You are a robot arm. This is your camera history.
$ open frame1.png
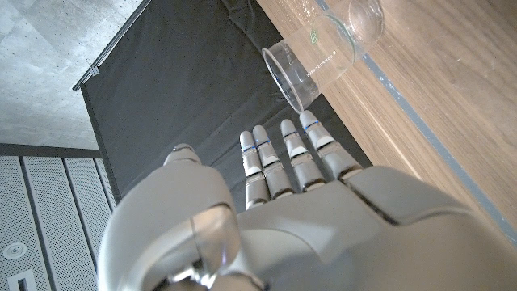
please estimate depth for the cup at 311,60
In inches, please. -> 8.0 in.
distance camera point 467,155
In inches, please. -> 7.8 in.
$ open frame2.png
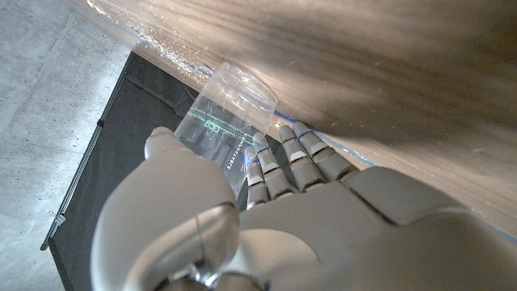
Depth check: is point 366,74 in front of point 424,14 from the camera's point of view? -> No.
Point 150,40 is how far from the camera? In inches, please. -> 10.5 in.
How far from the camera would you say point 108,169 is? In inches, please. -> 29.1 in.
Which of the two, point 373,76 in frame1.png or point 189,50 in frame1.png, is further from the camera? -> Point 189,50 in frame1.png.
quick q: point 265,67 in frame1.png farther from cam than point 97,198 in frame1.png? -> No.
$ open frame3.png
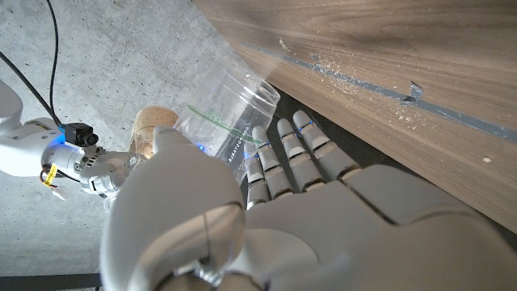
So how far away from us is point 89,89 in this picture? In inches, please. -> 27.6 in.
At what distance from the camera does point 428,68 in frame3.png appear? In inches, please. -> 6.7 in.
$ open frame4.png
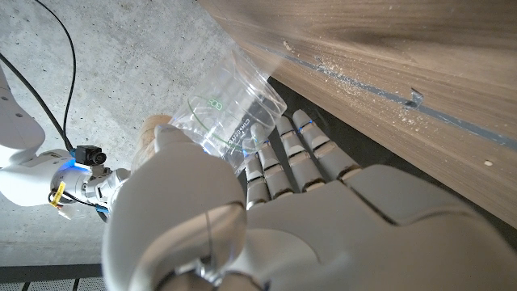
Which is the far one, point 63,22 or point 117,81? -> Point 117,81.
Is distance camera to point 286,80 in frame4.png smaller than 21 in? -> No.
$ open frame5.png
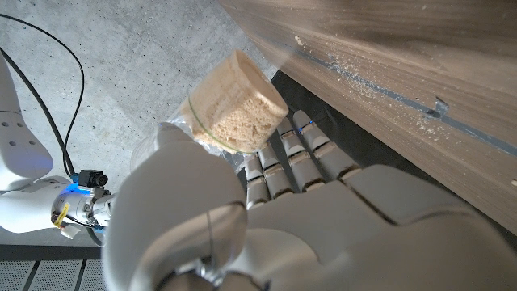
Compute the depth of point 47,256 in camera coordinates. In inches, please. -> 39.8 in.
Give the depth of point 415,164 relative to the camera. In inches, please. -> 16.0 in.
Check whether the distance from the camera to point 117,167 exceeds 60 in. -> No.
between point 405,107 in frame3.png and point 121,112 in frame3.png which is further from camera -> Point 121,112 in frame3.png.
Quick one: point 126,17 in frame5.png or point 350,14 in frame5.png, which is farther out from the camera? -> Point 126,17 in frame5.png.
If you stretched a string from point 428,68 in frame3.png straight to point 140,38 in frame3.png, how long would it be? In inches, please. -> 34.2 in.
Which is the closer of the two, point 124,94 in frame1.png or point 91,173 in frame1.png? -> Point 124,94 in frame1.png.
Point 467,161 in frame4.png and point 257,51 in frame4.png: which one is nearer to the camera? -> Point 467,161 in frame4.png.
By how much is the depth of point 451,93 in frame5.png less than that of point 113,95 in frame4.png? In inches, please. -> 23.2 in.
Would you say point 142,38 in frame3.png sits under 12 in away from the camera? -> No.
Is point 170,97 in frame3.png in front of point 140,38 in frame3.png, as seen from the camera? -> No.
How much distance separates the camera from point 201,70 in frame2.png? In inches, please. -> 9.6 in.
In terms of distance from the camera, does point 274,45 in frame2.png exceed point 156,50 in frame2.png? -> No.
